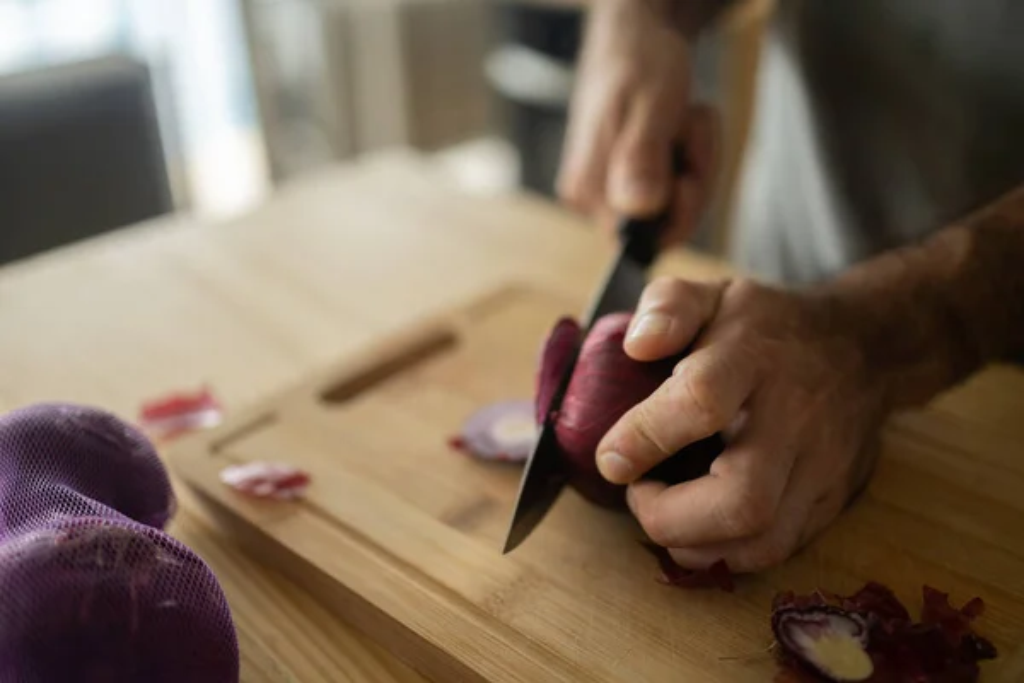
nearest to cam (the cutting board handle hole at pixel x=389, y=366|the surface at x=1019, y=581)	The surface at x=1019, y=581
the red onion at pixel x=606, y=405 camera depth	22.5 inches
the surface at x=1019, y=581 to the red onion at pixel x=606, y=405 straight line	6.4 inches
the knife at pixel x=605, y=303 camera distance	25.4 inches
nearest pick (the surface at x=941, y=140, the surface at x=41, y=513)	The surface at x=41, y=513
straight-line distance the cutting board handle hole at pixel x=389, y=366 to the knife at pixel x=605, y=303	4.8 inches
